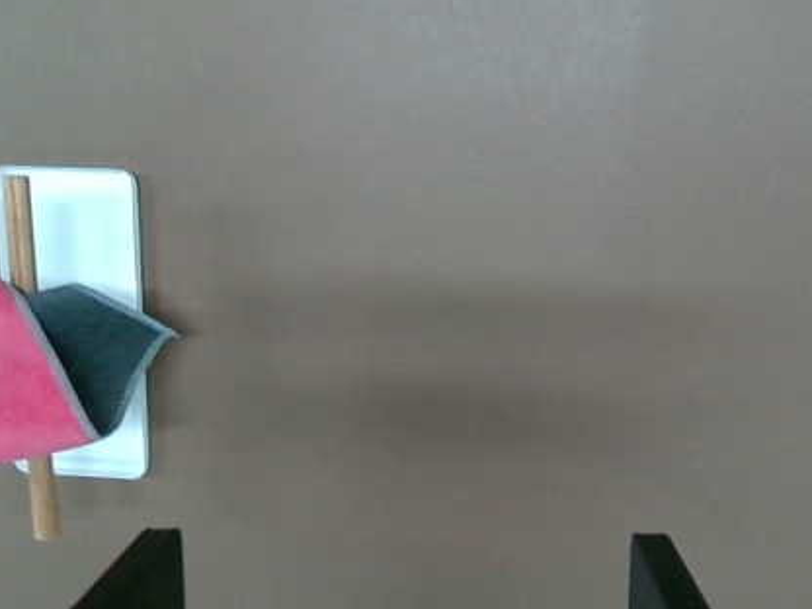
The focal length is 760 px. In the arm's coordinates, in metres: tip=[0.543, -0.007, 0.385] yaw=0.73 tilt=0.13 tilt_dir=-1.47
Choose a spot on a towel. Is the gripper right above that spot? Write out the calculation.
Towel: pixel (12, 375)
Spot straight below the gripper: (486, 240)
Offset right in the image ≈ -0.283 m
Offset up in the image ≈ -0.061 m
Image right, in the arm's axes = (cos(yaw), sin(yaw)) = (cos(0.73), sin(0.73)) = (0.745, 0.667)
Image up, in the arm's axes = (-sin(yaw), cos(yaw)) = (-0.667, 0.745)
Move = offset right * image right + offset up * image up = -0.283 * (0.745, 0.667) + (-0.061) * (-0.667, 0.745) = (-0.170, -0.234) m
New position = tip + move = (0.543, -0.007) + (-0.170, -0.234) = (0.373, -0.241) m
Distance to move = sqrt((-0.170)^2 + (-0.234)^2) = 0.289 m
Lined up (within 0.02 m)? 0.289 >= 0.02, so no
